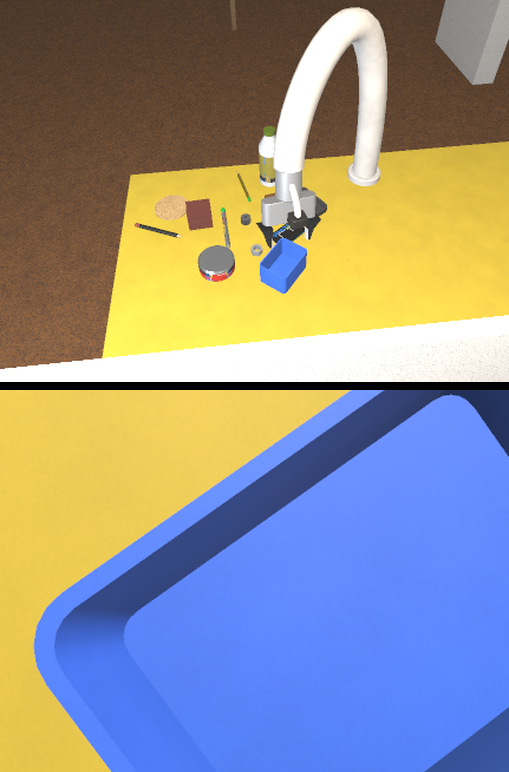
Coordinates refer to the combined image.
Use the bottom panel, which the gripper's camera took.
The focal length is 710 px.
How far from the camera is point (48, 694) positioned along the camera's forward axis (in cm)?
15.5

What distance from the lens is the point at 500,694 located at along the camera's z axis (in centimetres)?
15.3

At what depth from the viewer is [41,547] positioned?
15.7 cm

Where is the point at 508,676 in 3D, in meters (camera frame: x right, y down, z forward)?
(0.057, 0.021, 0.153)

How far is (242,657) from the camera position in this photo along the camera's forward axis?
153 millimetres

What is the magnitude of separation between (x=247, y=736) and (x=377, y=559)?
0.05m

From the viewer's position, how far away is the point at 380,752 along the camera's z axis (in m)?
0.15

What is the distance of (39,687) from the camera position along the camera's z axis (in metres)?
0.15

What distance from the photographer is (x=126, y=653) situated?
0.15 meters

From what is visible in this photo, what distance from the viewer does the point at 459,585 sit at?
0.506ft

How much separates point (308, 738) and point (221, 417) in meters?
0.07

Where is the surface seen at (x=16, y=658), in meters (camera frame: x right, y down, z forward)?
(-0.051, 0.017, 0.156)
